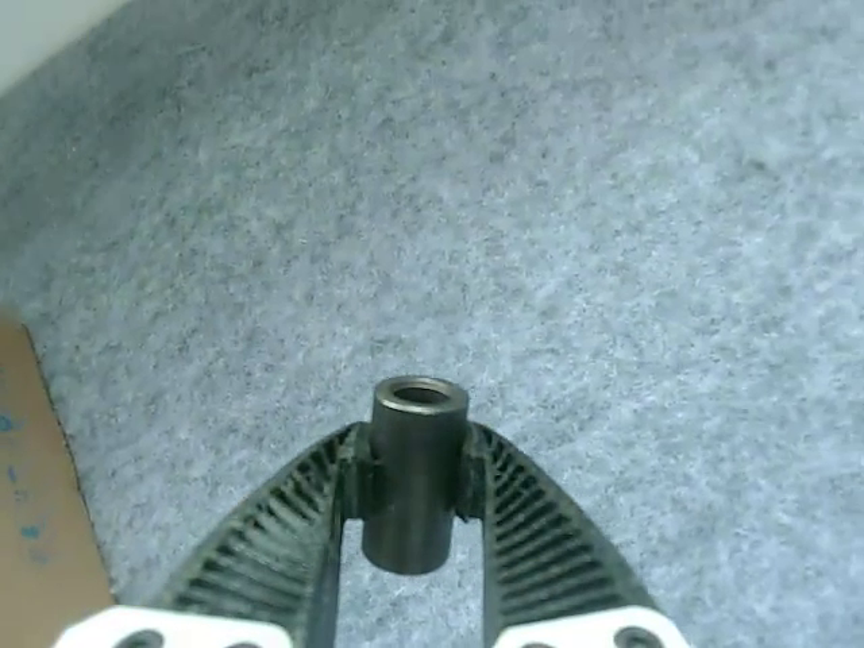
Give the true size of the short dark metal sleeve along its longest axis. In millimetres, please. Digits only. 39
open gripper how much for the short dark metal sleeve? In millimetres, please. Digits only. 16
